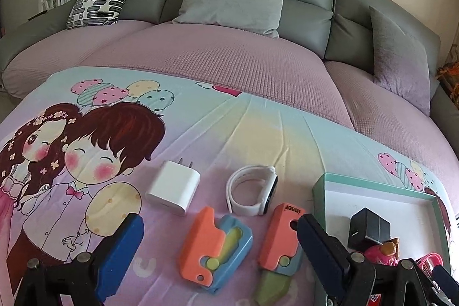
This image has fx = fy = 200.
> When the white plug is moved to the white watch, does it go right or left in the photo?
Right
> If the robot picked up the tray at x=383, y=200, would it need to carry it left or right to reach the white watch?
Left
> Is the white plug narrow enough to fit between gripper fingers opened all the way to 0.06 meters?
Yes
